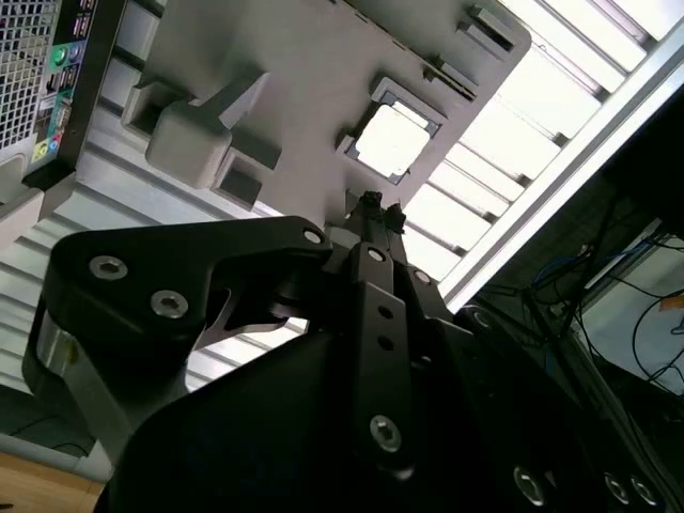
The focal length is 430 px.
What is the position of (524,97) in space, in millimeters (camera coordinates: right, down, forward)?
(134, -114, 307)

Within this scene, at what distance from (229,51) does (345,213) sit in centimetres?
14.4

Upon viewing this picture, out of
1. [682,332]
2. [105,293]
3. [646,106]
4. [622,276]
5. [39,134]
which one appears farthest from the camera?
[682,332]

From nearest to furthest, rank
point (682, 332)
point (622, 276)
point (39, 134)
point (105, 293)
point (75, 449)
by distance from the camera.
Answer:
1. point (105, 293)
2. point (39, 134)
3. point (75, 449)
4. point (622, 276)
5. point (682, 332)

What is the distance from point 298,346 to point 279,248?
30 mm

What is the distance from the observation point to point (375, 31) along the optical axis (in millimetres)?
280

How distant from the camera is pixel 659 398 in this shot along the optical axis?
159.7 cm

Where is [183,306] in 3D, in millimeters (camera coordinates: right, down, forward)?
(-28, 9, 76)

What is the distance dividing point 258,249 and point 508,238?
0.32 m

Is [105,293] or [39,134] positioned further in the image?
[39,134]

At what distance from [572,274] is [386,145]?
46.73 inches

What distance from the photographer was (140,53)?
295mm

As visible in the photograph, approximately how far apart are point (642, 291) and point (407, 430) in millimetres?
1491

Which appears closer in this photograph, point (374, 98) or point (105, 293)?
point (105, 293)

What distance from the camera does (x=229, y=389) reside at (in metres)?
0.07

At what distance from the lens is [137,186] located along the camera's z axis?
350mm

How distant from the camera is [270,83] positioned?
11.77 inches

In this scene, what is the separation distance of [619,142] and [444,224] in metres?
0.15

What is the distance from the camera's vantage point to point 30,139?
0.889 ft

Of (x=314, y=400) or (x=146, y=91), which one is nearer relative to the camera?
(x=314, y=400)

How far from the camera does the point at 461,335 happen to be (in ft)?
0.33

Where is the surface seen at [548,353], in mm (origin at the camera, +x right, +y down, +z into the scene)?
(550, 260, 1112)

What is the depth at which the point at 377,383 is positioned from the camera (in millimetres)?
73
